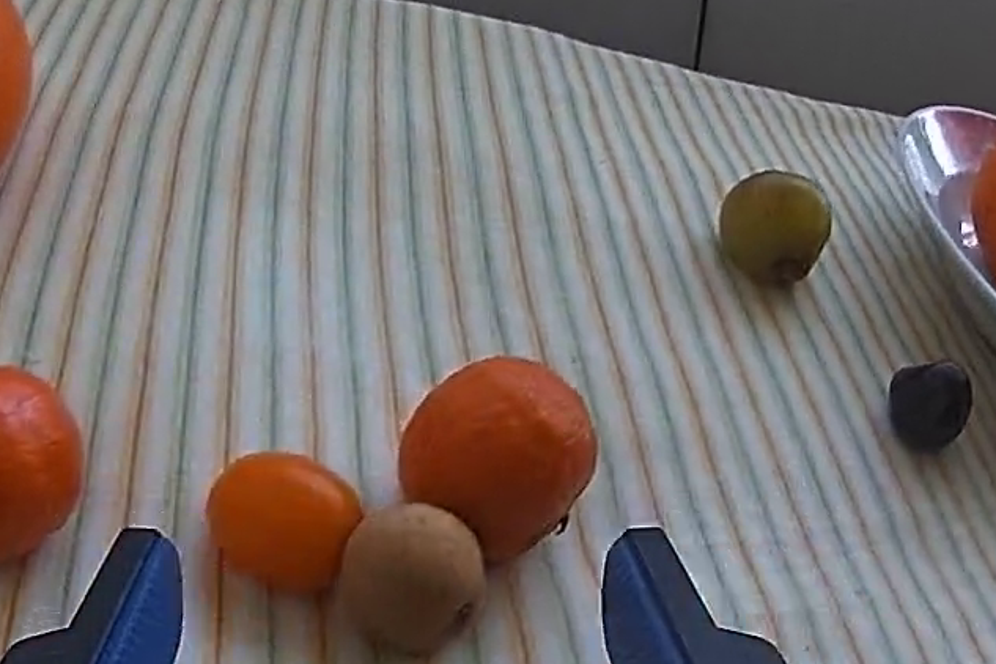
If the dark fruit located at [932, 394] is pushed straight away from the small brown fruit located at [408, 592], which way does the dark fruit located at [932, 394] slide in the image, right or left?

Right.

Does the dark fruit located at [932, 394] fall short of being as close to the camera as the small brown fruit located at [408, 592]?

Yes.

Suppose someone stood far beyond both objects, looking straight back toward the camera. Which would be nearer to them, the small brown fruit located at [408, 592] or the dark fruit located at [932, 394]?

The dark fruit.

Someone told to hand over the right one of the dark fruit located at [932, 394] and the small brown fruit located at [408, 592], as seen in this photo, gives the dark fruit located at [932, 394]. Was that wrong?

No.

